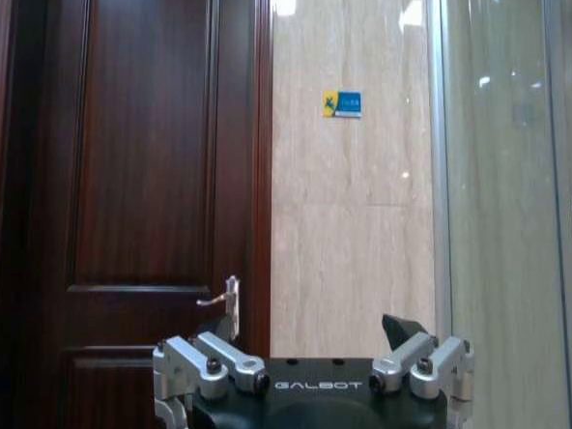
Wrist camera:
The surface at 104,240 is how far from the camera?
995 mm
How far is the surface at 107,382 from me, looking through this camera?
946 mm
Find the depth of the surface at 120,389.
945 mm
